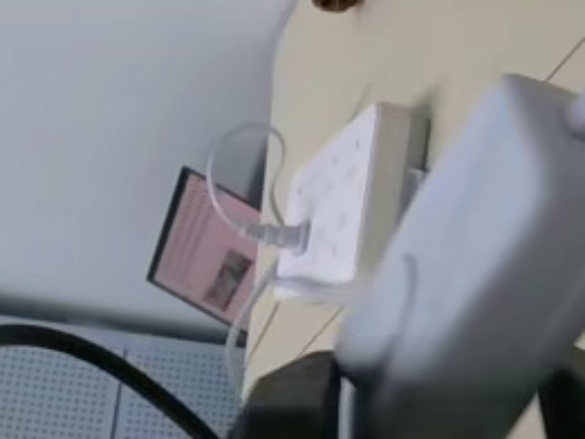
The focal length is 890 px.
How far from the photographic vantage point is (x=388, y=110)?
44.0 centimetres

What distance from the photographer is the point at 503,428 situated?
84 mm

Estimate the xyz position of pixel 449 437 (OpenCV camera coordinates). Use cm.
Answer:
(1.5, 2.1, 8.4)

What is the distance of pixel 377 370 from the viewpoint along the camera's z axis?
0.09 meters

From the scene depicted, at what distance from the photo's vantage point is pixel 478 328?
0.08 metres

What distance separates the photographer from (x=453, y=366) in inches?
3.09

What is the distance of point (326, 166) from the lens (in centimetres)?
51.3

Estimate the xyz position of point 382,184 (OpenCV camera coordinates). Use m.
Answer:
(0.044, -0.016, 0.432)

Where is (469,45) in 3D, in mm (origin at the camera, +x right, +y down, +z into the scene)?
(84, -81, 418)

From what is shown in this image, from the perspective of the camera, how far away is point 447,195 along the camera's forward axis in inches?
3.25

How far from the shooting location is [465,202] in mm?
80

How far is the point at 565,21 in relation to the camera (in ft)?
1.06

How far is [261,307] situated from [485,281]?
676 millimetres
